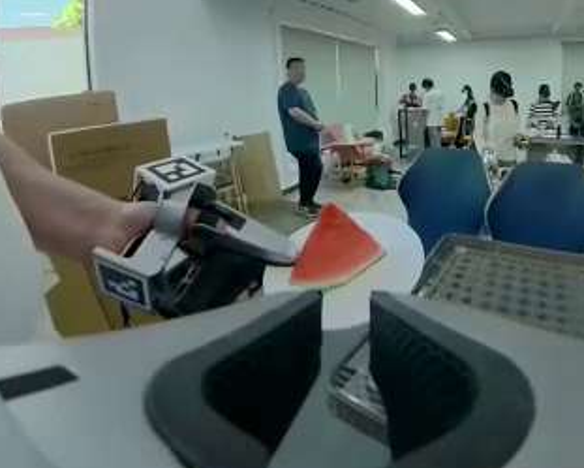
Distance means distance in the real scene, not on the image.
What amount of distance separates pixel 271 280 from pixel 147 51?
296.5 cm

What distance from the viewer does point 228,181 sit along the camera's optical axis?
108.63 inches

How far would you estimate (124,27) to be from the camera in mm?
2040

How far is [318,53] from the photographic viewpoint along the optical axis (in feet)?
12.764

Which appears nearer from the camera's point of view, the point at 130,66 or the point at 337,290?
the point at 337,290

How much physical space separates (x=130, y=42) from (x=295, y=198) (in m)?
2.519

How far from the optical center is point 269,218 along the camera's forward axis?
9.660 feet

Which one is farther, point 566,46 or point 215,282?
point 566,46

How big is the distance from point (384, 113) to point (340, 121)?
1.343 meters

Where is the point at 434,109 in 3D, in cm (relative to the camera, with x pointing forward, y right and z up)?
(404.8, 238.2, 202.5)

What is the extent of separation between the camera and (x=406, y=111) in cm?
458.5

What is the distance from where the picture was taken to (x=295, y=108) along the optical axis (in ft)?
8.241

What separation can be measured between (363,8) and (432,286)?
466.3 centimetres

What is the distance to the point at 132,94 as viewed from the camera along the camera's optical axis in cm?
233.6

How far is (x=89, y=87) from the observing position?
2.225 meters

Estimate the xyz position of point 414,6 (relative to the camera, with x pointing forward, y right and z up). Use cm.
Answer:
(247.4, 139.8, 269.0)

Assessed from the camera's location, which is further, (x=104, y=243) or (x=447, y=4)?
(x=447, y=4)

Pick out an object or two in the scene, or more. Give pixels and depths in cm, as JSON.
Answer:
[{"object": "table", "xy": [558, 288], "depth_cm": 48.3}, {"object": "watermelon", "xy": [335, 249], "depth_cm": 24.9}]
